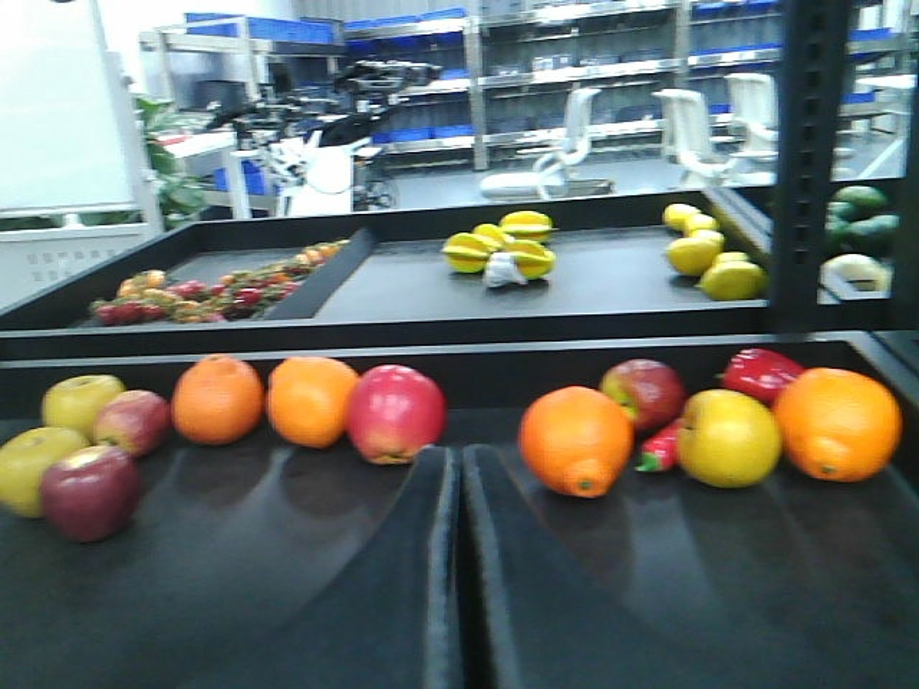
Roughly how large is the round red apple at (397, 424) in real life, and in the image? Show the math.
Actual span ≈ 9.2 cm
Opposite edges: (397, 365), (397, 462)
Span in pixels = 462 − 365 = 97 px
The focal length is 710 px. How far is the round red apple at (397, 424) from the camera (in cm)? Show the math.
Depth = focal length × actual span / span in pixels = 710 × 9.2 / 97 = 67.3 cm
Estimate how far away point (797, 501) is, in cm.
59.0
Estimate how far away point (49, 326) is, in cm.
117.8
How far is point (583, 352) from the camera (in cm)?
76.1
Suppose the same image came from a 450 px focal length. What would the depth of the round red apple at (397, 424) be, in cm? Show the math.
Depth = focal length × actual span / span in pixels = 450 × 9.2 / 97 = 42.7 cm
